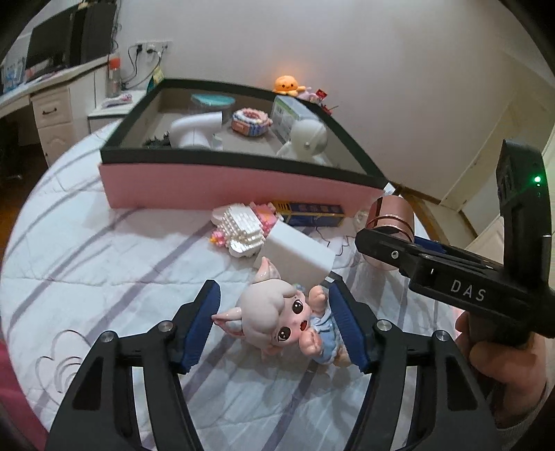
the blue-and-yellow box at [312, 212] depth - 20cm
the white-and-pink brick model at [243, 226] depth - 15cm
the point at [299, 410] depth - 10cm
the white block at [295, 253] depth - 14cm
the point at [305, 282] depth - 15cm
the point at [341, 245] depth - 21cm
